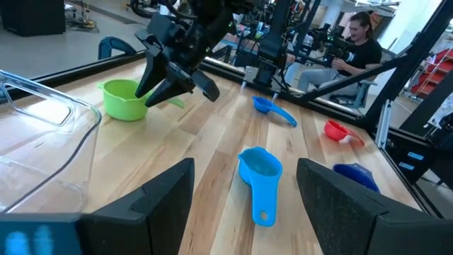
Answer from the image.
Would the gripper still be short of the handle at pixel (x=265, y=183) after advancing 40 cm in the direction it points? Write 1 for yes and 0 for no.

0

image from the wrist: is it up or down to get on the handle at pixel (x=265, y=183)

down

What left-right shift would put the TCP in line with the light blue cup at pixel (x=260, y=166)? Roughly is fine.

4 cm right

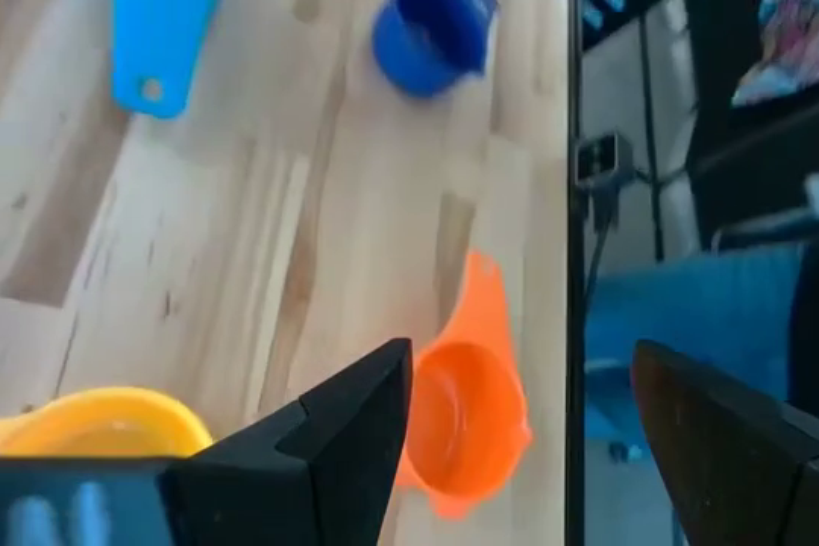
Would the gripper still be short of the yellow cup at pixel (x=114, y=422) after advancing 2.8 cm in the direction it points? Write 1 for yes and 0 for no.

1

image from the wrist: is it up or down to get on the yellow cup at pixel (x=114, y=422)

down

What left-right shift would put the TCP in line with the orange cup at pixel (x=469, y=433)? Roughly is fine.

2 cm left

